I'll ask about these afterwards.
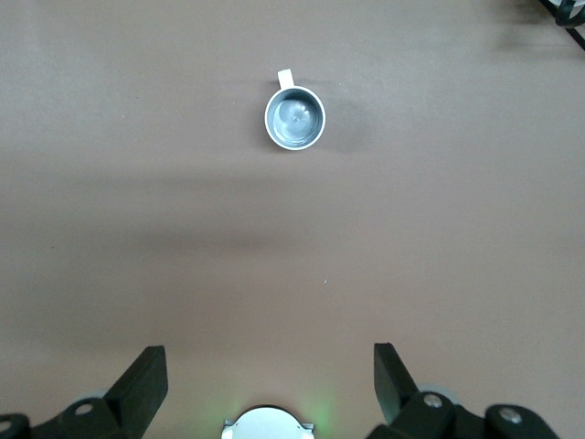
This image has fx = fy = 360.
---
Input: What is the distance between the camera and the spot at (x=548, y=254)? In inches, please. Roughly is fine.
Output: About 24 in
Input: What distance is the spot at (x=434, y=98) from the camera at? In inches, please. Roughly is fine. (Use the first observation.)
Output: About 22 in
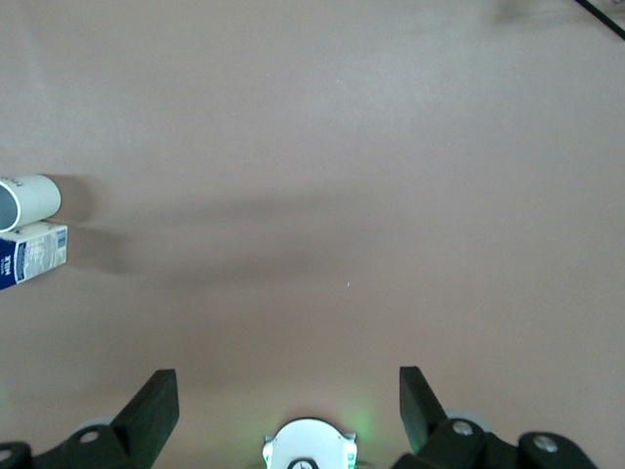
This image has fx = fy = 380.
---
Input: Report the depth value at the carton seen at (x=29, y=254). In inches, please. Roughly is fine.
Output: About 23 in
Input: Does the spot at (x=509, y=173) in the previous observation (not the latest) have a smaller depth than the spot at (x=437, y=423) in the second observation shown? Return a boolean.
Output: False
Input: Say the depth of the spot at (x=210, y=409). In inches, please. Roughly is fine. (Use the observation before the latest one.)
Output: About 28 in
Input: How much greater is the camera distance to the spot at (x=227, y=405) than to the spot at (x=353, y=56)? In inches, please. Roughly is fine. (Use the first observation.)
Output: About 7 in
